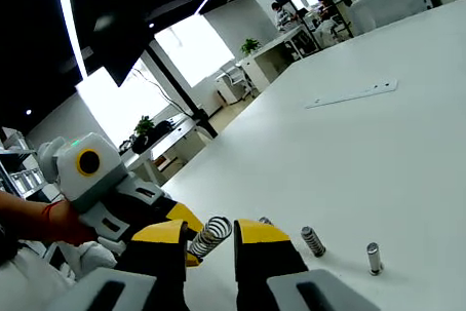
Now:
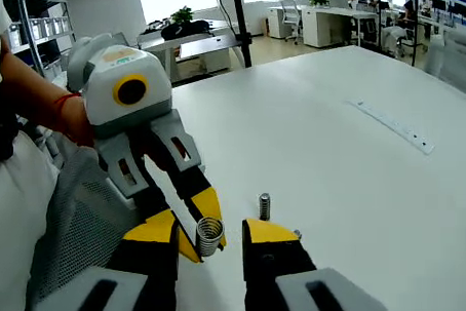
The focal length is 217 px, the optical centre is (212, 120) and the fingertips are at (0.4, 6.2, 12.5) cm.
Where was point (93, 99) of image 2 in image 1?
[62, 176]
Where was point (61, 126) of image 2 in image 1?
[54, 232]
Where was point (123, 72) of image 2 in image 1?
[77, 149]
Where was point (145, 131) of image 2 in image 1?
[115, 195]
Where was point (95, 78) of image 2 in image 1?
[60, 161]
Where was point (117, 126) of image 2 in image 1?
[91, 196]
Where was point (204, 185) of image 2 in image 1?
[173, 204]
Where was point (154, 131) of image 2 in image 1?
[121, 192]
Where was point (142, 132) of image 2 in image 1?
[113, 197]
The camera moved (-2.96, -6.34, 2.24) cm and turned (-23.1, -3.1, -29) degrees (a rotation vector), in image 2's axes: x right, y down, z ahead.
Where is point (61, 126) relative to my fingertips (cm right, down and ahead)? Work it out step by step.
Match in image 1: (54, 232)
Lens distortion: too large to triangulate
Depth by eye ≈ 24.0 cm
Right of the camera ≈ -20.3 cm
Down from the camera ≈ 0.9 cm
Offset = (right, down, depth) − fingertips = (-20.3, 0.9, 24.0) − (0.4, 6.2, 12.5) = (-20.7, -5.3, 11.5) cm
Between the fingers? no
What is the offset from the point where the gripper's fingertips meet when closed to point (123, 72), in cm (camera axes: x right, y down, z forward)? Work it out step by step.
Match in image 1: (77, 149)
Lens distortion: noticeable, but triangulation still works here
Without the rotation = (77, 149) rotated by (23.1, 3.1, 29) degrees = (107, -8)
Disparity in y = -8 − 72 = -80 px
Pixels from centre = -8 − 120 = -128 px
Depth = (focal length × move down − pixels from centre × move ahead) ÷ disparity = (217 × (-6.34) − (-128) × 2.24) ÷ (-80) = (-1375.78 − (-286.72)) ÷ (-80) = -1089.06 ÷ (-80) = 13.6 cm
Right of the camera ≈ -6.0 cm
Down from the camera ≈ -3.3 cm
Offset = (right, down, depth) − fingertips = (-6.0, -3.3, 13.6) − (0.4, 6.2, 12.5) = (-6.4, -9.5, 1.1) cm
Between the fingers? no
